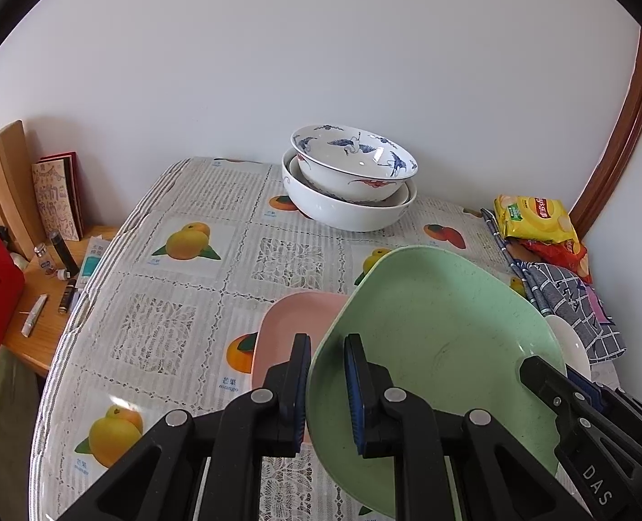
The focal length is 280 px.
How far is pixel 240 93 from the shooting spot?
39.9 cm

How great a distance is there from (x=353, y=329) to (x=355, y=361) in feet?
0.11

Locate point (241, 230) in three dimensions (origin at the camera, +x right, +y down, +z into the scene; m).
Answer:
(-0.102, -0.039, 0.347)

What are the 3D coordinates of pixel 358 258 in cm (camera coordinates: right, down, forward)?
(4.7, -0.3, 34.4)

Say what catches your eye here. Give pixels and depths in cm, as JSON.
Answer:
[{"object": "desk", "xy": [186, 301], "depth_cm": 26.0}, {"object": "green plate", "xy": [440, 342], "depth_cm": 14.3}, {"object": "pale-pink squarish plate", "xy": [292, 324], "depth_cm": 25.4}]

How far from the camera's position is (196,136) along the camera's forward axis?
44.2 centimetres

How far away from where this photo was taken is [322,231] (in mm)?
377

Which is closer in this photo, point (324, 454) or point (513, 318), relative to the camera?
point (324, 454)

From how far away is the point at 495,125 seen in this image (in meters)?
0.42

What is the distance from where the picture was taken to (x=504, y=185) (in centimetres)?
50.9

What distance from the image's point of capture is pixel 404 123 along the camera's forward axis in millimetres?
438

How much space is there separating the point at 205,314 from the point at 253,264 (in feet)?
0.27

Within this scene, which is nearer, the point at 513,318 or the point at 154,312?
the point at 513,318

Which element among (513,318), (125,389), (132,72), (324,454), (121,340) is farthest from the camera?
(132,72)

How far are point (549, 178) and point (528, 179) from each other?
0.08m

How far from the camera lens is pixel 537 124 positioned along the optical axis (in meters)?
0.40

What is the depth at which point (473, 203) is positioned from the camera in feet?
1.77

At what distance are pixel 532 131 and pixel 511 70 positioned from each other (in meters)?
0.15
